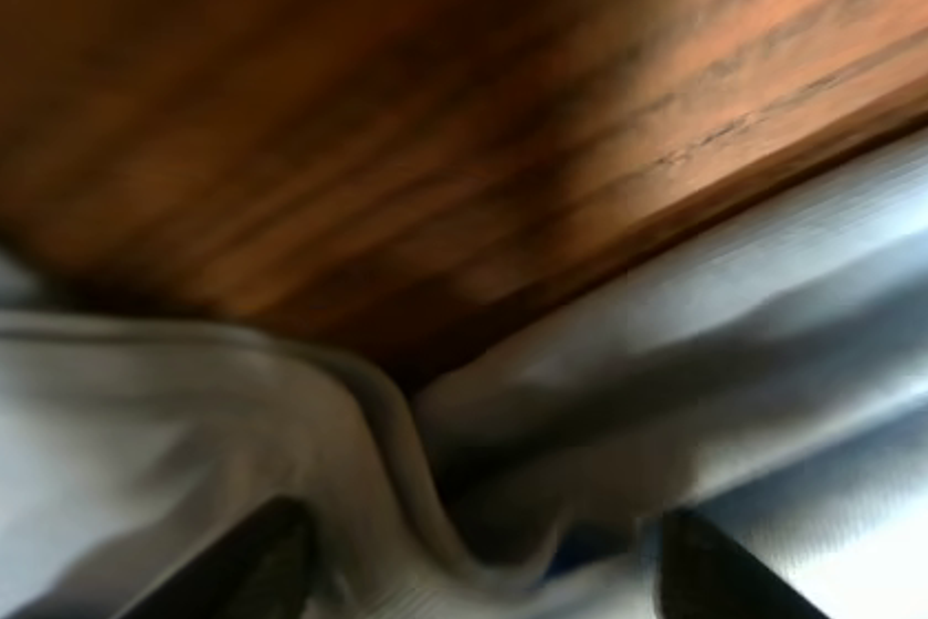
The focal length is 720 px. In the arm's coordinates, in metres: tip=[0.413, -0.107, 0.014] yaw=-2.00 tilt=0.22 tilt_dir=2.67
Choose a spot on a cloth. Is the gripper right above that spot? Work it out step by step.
Cloth: pixel (880, 376)
Spot straight below the gripper: (481, 534)
Error right in the image ≈ 0.046 m
Error up in the image ≈ 0.028 m
Image right, in the arm's axes = (cos(yaw), sin(yaw)) = (cos(-2.00), sin(-2.00)) = (-0.416, -0.909)
Image up, in the arm's axes = (-sin(yaw), cos(yaw)) = (0.909, -0.416)
Move = error right * image right + error up * image up = 0.046 * (-0.416, -0.909) + 0.028 * (0.909, -0.416) = (0.006, -0.053) m
New position = tip + move = (0.413, -0.107) + (0.006, -0.053) = (0.419, -0.160) m
Distance to move = sqrt(0.006^2 + (-0.053)^2) = 0.053 m
Lined up (within 0.02 m)? 0.053 >= 0.02, so no
